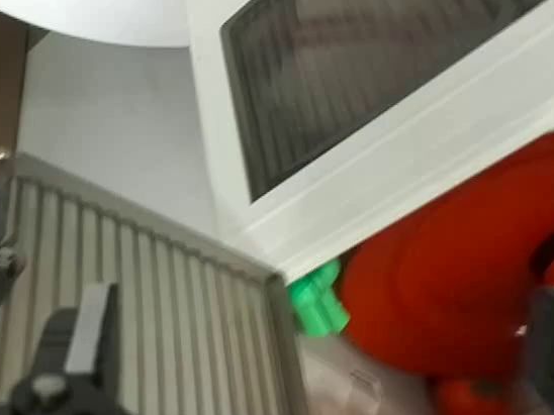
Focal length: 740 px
Which has more distance from the camera: the spot at pixel [11, 168] or the spot at pixel [479, 275]?
(A) the spot at pixel [479, 275]
(B) the spot at pixel [11, 168]
(A)
I need to know which of the spot at pixel [130, 372] and the spot at pixel [328, 10] is farther from the camera.
(A) the spot at pixel [328, 10]
(B) the spot at pixel [130, 372]
(A)
I'm checking: the spot at pixel [73, 50] further than 200 inches from the camera?
(A) Yes
(B) No
(B)
What's the depth of the spot at pixel [101, 328] in this frame?
(A) 5 inches
(B) 10 inches
(C) 21 inches
(A)
Quick one: depth of the spot at pixel [97, 147]?
(A) 270 inches
(B) 53 inches
(C) 92 inches
(D) 157 inches
(B)
